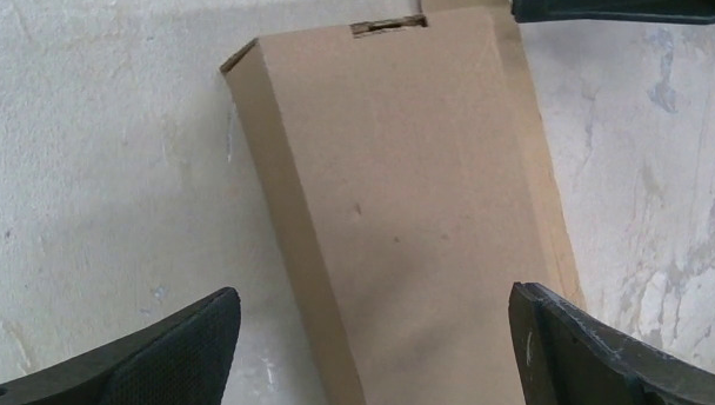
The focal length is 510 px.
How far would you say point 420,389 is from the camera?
17.0 cm

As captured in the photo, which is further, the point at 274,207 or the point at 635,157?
the point at 635,157

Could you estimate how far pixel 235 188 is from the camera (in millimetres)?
196

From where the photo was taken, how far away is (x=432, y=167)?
0.174 m

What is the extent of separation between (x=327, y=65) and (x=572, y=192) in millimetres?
183

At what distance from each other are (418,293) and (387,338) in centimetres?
1.8

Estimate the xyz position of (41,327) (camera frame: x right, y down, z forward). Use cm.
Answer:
(-10.0, 4.0, 17.0)

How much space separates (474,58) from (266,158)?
3.28 inches

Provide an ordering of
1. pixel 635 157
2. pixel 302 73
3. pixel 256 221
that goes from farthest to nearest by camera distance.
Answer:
pixel 635 157 → pixel 256 221 → pixel 302 73

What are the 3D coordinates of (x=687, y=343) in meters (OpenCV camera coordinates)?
(0.232, 0.099, 0.330)

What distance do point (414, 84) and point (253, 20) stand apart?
7.3 cm

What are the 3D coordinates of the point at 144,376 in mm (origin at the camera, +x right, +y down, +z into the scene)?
(-37, 31, 92)

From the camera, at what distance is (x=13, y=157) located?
0.167m

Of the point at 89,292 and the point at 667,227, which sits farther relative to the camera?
the point at 667,227

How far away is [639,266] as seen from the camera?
1.003 feet

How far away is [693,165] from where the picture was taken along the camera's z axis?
0.334 meters

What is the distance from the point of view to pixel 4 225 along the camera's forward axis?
0.544ft

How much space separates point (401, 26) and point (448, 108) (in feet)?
0.105

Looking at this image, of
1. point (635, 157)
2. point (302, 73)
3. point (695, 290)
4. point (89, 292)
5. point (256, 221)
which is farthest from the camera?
point (695, 290)

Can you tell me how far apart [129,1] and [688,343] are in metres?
0.384

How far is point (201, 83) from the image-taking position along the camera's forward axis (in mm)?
191

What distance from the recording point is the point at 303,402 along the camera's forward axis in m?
0.208

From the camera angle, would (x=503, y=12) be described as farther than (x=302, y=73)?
Yes
